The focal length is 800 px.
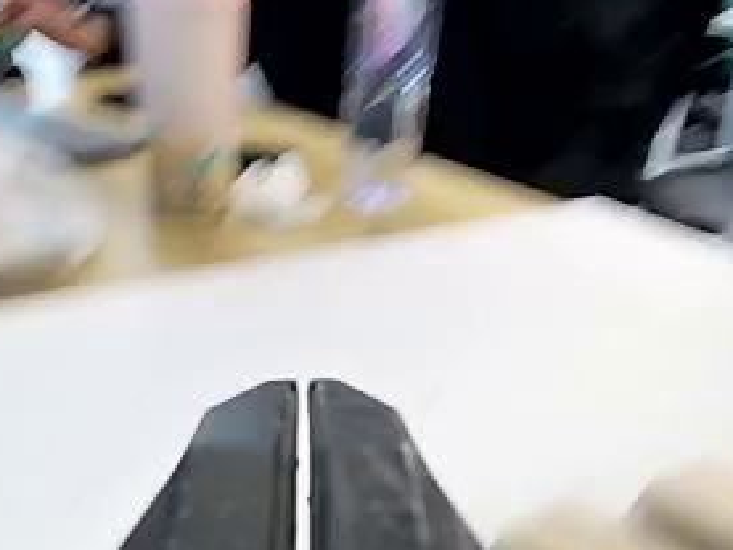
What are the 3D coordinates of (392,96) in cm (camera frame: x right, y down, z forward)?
(1.7, -12.1, 56.0)

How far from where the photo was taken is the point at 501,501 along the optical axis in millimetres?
256

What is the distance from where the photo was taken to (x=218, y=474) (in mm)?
69

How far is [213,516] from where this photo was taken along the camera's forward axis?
0.212ft

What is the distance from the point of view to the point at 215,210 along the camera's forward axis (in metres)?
0.47

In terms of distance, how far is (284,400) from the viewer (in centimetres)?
8.3

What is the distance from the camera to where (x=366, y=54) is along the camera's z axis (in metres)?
0.56

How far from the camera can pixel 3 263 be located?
346mm

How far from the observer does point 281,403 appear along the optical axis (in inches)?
3.25

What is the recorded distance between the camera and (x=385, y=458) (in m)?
0.07

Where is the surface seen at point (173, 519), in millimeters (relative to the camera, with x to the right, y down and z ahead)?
(-16, 20, 64)

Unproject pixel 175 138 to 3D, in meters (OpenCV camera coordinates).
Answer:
(-0.118, -0.084, 0.491)
